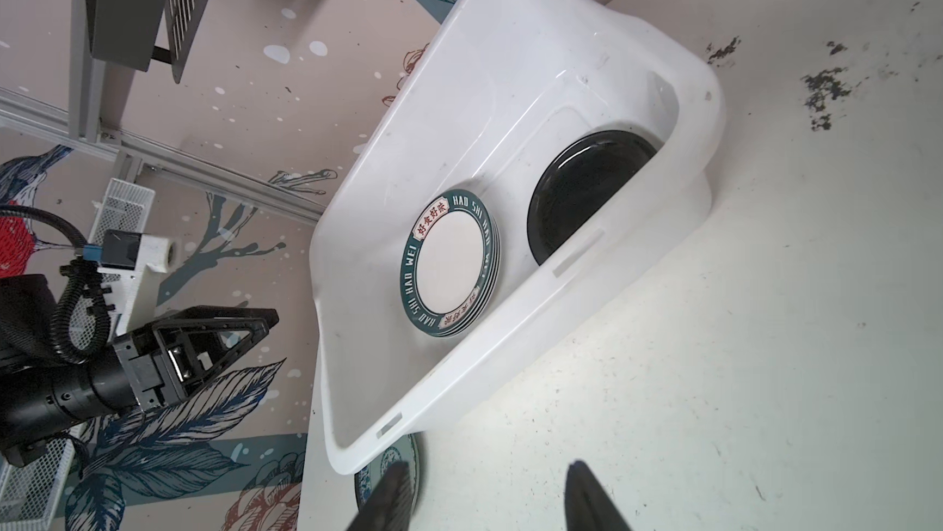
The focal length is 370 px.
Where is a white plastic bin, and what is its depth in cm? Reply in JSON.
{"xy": [541, 68], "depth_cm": 44.3}
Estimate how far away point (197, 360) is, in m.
0.327
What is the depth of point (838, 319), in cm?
24.3
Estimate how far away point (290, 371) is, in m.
0.778
